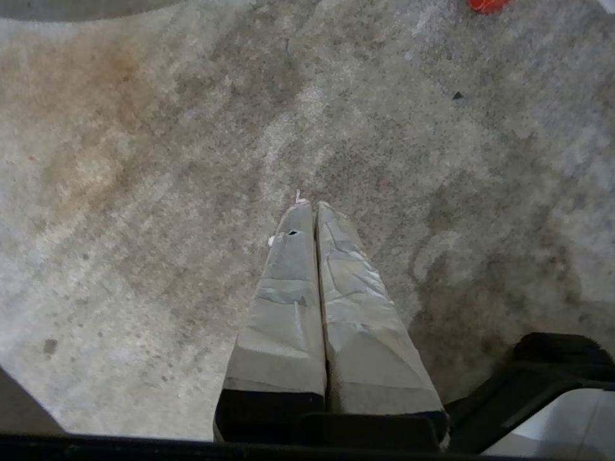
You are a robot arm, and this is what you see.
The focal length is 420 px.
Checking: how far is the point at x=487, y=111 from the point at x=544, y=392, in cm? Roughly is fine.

40 cm.

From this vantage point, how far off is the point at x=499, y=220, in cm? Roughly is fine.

60 cm.

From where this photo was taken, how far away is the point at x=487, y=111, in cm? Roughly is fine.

60 cm.

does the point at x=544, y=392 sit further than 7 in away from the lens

Yes.

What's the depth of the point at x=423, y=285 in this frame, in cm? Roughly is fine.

59 cm.

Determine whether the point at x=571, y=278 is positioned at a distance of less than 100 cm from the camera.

Yes.

